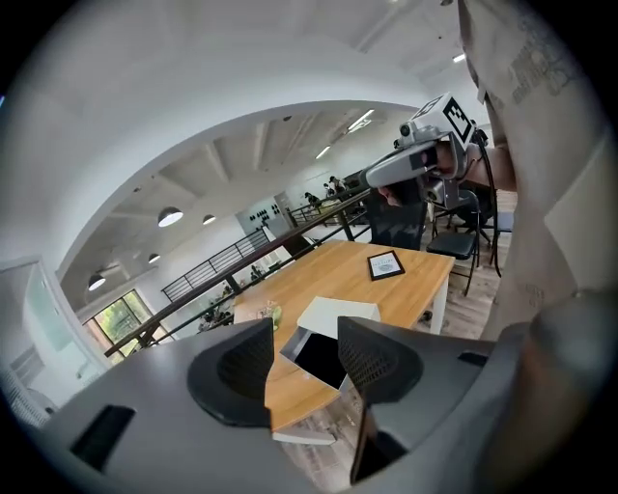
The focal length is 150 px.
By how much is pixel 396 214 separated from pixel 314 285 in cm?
73.3

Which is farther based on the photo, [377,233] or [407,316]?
[377,233]

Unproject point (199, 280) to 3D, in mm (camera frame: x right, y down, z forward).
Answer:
(-4499, 1375, 5115)

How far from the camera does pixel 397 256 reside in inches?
25.51

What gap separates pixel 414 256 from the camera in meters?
0.60

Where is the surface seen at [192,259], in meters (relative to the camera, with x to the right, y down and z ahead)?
(-4.602, 0.478, 4.889)

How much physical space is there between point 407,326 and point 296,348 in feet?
1.17

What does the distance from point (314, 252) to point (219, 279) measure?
2.683ft

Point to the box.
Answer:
[338, 314]

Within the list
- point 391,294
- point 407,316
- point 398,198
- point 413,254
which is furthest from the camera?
point 413,254

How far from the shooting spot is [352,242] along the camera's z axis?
1053 mm

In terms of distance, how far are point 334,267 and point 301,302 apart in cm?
28.9

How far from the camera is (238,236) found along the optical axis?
577.4 cm

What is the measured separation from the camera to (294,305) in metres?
0.68

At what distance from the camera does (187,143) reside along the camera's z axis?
2.674 feet

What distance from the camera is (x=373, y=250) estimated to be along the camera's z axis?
0.82 meters

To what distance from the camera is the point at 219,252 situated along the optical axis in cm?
539.2

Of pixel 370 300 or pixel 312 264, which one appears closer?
pixel 370 300
